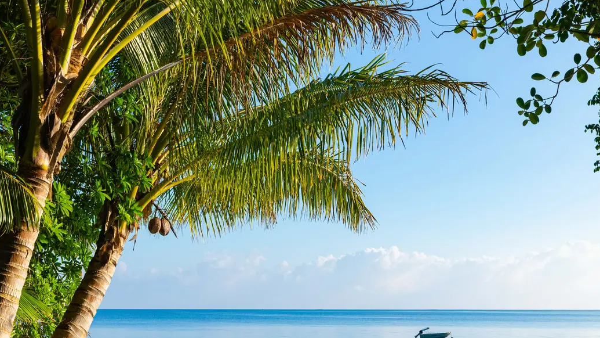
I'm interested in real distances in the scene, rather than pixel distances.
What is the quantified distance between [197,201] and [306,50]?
2.66m

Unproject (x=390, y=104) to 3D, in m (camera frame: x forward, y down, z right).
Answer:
(6.95, -0.64, 0.89)

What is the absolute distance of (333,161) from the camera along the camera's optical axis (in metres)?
8.21

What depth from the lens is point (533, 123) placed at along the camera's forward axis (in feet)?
9.35

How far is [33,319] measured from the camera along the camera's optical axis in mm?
5818

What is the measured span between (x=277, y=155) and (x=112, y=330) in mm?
75566

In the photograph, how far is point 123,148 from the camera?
674cm

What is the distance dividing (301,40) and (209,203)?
2681mm

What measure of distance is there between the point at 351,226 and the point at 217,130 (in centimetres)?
284

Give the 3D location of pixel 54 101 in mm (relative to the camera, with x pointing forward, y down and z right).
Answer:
(4698, -479, -1738)

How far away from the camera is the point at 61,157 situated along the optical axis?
15.6 feet

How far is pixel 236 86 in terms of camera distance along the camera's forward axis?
6.60 meters

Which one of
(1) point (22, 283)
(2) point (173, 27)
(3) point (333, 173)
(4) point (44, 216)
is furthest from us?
(3) point (333, 173)

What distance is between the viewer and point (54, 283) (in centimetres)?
670

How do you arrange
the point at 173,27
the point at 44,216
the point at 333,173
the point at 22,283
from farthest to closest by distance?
1. the point at 333,173
2. the point at 173,27
3. the point at 44,216
4. the point at 22,283

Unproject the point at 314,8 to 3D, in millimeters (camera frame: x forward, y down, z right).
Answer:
(6885, -1591, 130)

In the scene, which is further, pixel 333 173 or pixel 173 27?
pixel 333 173

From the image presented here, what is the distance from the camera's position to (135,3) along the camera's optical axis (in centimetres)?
513

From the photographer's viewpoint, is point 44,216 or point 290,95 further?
point 290,95

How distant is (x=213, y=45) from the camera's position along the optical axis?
5085 millimetres

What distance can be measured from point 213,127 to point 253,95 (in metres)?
0.52

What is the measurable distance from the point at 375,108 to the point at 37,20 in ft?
11.3

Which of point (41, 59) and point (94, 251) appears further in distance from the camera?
point (94, 251)
